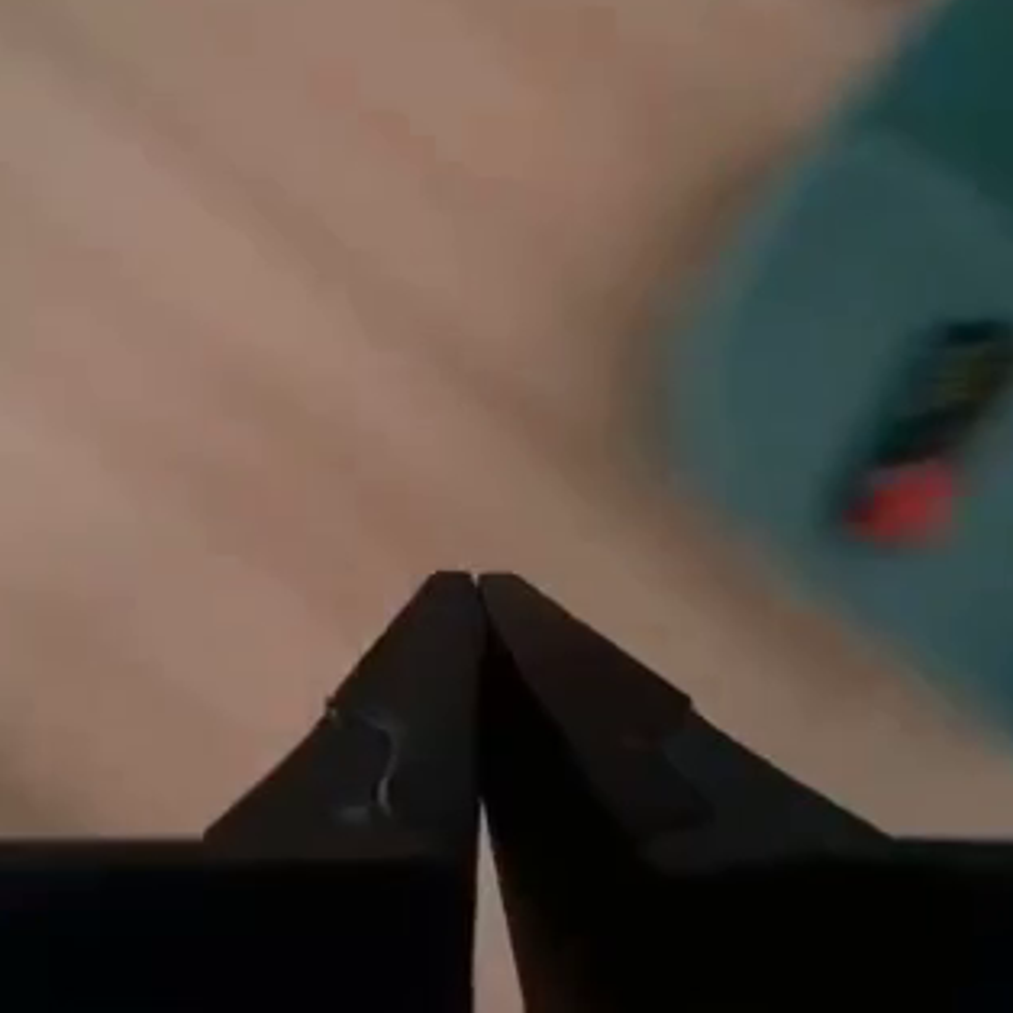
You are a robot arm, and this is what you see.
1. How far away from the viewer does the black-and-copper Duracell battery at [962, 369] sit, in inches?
approx. 8.5 in
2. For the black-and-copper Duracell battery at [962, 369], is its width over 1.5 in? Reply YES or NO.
NO
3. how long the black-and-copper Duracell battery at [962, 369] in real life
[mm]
approx. 51 mm
